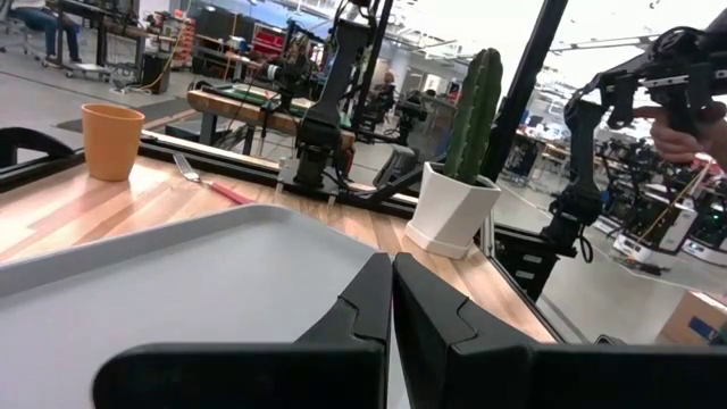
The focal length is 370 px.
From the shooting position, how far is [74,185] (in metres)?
0.52

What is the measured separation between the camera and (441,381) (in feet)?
0.20

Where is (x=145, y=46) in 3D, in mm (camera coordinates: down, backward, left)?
(-2303, -5186, 3135)

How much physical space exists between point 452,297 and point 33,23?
7167mm

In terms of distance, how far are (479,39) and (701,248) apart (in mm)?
3598

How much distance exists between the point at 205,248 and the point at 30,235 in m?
0.17

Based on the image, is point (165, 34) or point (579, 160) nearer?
point (579, 160)

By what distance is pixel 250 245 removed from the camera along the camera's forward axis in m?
0.50

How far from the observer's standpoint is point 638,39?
431.4cm

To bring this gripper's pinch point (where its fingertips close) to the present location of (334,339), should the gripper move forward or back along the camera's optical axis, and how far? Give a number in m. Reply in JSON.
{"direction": "back", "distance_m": 0.050}

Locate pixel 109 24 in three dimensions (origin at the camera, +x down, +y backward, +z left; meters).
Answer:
(-2.581, -5.121, 3.612)

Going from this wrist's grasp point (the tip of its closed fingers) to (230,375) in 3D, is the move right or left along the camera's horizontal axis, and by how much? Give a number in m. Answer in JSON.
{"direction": "left", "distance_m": 0.023}

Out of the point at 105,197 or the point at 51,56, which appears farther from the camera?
the point at 51,56

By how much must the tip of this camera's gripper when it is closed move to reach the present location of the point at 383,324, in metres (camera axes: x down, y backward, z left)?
(0.001, 0.045, 0.007)

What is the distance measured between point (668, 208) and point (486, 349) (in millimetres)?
5438

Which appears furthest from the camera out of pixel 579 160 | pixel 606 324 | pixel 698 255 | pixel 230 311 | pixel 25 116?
pixel 698 255

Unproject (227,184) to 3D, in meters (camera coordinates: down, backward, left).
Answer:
(-0.044, -0.702, 0.264)

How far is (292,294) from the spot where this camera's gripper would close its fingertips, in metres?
0.34

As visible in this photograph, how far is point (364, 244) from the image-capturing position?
573 millimetres

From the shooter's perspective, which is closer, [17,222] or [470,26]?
[17,222]

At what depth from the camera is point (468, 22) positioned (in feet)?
15.24

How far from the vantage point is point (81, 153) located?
0.60m

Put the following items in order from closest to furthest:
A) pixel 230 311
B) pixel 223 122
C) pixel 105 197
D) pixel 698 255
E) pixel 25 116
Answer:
pixel 230 311
pixel 105 197
pixel 223 122
pixel 25 116
pixel 698 255

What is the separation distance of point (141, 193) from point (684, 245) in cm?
557.1

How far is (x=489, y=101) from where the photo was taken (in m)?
0.61

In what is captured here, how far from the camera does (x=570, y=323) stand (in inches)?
94.86

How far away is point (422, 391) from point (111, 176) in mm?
643
